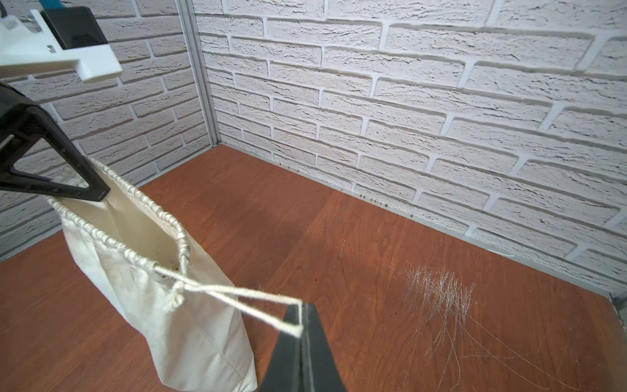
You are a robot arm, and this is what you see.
Say which is nearer to the lens: the spot at <468, 89> or the spot at <474, 218>. the spot at <468, 89>
Say which is nearer to the lens: the spot at <287, 193> or the spot at <345, 331>. the spot at <345, 331>
Say which is nearer to the lens: the spot at <136, 302> or the spot at <307, 209>. the spot at <136, 302>
What's the camera depth reading for the spot at <358, 132>? 59.3 cm
What's the spatial distance between the spot at <287, 193> and the spot at <307, 209>? 8.5 cm
